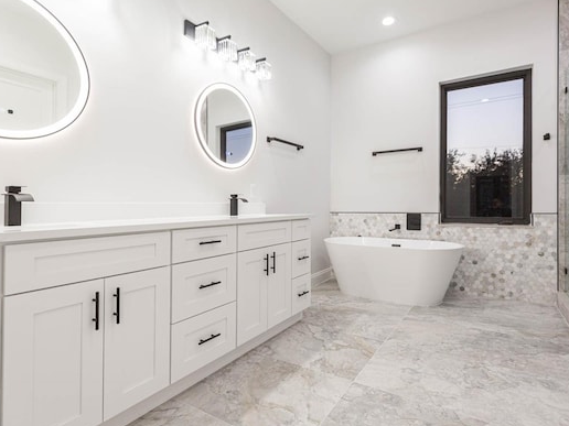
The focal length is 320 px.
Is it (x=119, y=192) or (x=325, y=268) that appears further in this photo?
(x=325, y=268)

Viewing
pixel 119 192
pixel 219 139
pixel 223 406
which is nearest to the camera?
pixel 223 406

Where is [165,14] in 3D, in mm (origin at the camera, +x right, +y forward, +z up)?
(-745, 2049, 1261)

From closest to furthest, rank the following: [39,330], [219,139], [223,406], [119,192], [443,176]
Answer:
[39,330] < [223,406] < [119,192] < [219,139] < [443,176]

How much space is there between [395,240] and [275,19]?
2.57 meters

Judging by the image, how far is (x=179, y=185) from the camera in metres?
2.15

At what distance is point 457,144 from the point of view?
3290mm

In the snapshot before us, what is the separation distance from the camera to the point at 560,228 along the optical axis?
2.75 metres

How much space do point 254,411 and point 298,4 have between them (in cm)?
328

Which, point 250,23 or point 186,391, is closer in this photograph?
point 186,391

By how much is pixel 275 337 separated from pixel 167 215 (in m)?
1.11

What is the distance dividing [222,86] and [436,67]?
2350mm

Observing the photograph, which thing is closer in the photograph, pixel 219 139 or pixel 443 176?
pixel 219 139

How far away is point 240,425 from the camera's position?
53.9 inches

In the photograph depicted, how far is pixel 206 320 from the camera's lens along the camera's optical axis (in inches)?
64.8

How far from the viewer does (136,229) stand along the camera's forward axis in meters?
1.33

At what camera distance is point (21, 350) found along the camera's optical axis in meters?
1.03

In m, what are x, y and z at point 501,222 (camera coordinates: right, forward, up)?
(2.15, 3.03, -0.10)

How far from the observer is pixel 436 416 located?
1.37 metres

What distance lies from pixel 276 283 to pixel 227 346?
529mm

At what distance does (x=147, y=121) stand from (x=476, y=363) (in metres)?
2.41

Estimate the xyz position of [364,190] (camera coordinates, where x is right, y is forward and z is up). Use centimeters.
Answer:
(97, 376, 27)

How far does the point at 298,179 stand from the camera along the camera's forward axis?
3395mm
